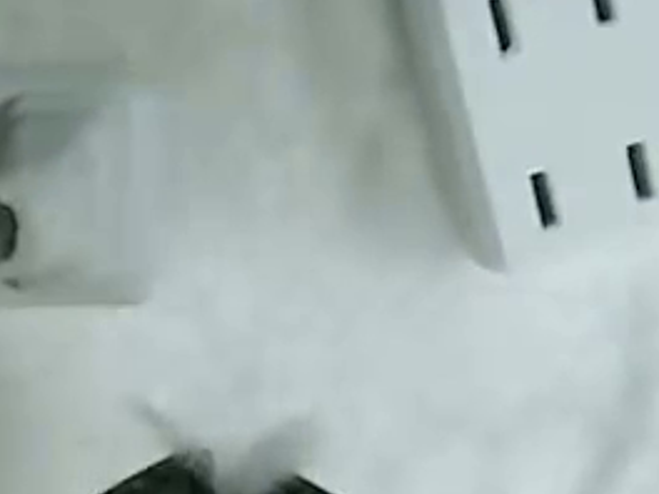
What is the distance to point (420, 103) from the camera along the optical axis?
6.41 inches

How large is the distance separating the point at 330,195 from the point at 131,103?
0.031 meters

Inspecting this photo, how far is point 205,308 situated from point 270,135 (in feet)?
0.087

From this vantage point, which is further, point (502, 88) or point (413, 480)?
point (413, 480)

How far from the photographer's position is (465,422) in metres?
0.169

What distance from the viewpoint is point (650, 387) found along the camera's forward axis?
0.170 metres

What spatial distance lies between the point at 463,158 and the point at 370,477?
0.166ft

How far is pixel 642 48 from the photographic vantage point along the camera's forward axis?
0.150 metres

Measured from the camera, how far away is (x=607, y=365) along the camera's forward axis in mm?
170

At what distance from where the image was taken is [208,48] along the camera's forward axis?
16.0cm

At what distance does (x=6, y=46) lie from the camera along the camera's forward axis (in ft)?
0.519

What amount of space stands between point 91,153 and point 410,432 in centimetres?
6.2

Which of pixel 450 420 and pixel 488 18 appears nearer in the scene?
pixel 488 18

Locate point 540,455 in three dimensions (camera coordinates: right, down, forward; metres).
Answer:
(0.032, 0.031, 0.171)

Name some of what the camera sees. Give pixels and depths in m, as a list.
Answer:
- white outlet block (555, 51): 0.149 m

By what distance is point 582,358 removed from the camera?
0.169 m

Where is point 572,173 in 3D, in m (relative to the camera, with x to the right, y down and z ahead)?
(0.031, -0.009, 0.150)
